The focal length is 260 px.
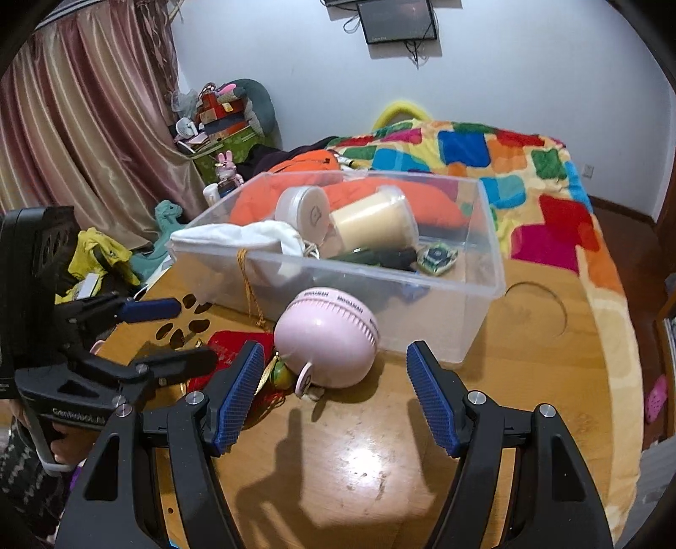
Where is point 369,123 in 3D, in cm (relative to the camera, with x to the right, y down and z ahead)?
(23.3, -100.0, 144.1)

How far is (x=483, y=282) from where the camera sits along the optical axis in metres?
0.140

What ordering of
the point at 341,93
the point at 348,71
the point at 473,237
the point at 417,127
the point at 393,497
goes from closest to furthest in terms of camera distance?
the point at 393,497, the point at 473,237, the point at 417,127, the point at 348,71, the point at 341,93

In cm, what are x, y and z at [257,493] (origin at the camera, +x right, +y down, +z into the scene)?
(-4.5, 12.6, 11.2)

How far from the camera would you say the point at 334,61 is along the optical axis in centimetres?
116.3

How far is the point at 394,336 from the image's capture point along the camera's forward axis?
159 millimetres

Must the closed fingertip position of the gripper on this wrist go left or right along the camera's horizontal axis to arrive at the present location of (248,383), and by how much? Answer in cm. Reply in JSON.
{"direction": "left", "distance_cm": 3.3}

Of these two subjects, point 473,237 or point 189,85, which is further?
point 189,85

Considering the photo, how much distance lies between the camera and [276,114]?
5.123 feet

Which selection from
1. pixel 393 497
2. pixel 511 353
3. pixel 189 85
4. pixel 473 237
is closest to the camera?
pixel 393 497

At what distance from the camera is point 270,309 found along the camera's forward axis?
0.657ft

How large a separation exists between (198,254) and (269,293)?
0.218ft

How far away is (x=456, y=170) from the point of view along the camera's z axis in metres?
0.592

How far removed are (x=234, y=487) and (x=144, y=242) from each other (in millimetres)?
1756

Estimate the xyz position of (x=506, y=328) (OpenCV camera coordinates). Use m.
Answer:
(0.138, 0.038, 0.173)

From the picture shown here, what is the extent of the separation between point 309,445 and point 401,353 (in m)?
0.088

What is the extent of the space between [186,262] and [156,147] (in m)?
1.830

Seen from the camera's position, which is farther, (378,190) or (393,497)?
(378,190)

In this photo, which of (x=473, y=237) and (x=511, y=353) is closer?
(x=511, y=353)

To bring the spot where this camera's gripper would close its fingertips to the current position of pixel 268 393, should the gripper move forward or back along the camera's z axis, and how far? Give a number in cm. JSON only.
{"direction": "forward", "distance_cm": 3.4}

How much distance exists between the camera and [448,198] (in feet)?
0.748

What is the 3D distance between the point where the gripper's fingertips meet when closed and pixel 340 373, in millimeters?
15

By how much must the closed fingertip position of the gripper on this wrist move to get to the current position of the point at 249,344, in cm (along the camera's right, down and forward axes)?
(-3.7, -0.9, -2.2)

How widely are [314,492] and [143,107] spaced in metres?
2.133

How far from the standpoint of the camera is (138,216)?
1421 mm

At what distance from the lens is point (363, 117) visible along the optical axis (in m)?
1.421

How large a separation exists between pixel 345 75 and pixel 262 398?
1.705 m
